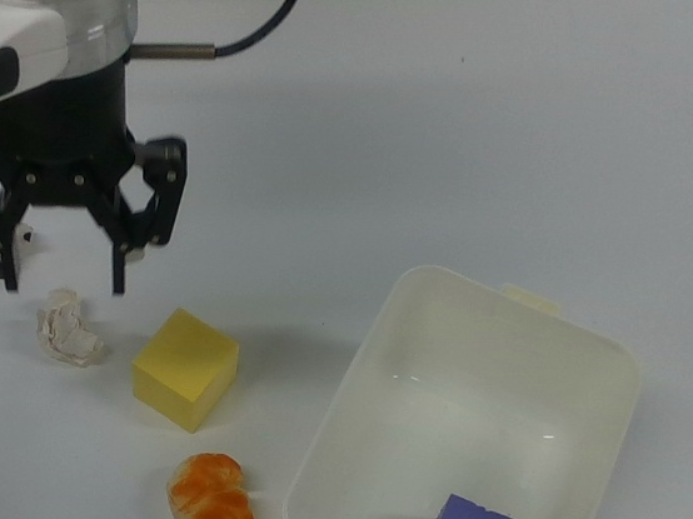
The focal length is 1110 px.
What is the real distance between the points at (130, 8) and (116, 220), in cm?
13.3
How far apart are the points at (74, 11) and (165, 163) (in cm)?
12.4
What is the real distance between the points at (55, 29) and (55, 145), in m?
0.074
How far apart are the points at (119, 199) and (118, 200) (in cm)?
0.1
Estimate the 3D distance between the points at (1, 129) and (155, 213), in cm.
10.6
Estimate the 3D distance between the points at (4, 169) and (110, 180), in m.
0.057
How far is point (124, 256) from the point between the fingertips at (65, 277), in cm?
4.6
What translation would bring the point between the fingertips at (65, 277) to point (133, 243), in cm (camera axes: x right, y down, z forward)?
4.4, -1.5, -4.0
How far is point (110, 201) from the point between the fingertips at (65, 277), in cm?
7.3
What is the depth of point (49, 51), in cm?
49.3
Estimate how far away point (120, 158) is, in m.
0.591
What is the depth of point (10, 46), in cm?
48.0
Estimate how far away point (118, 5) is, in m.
0.501
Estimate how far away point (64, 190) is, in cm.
60.8
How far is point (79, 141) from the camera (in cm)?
55.2
